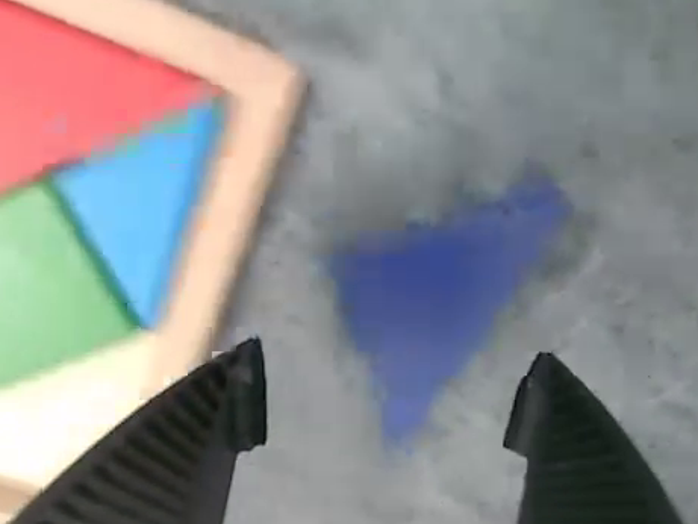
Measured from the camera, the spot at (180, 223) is 13 cm away.
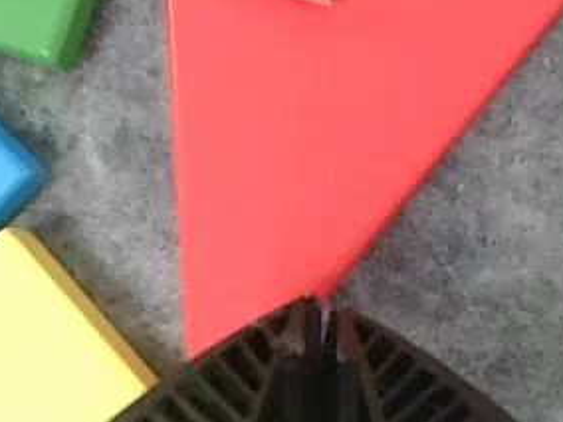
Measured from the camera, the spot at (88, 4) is 14 cm away.
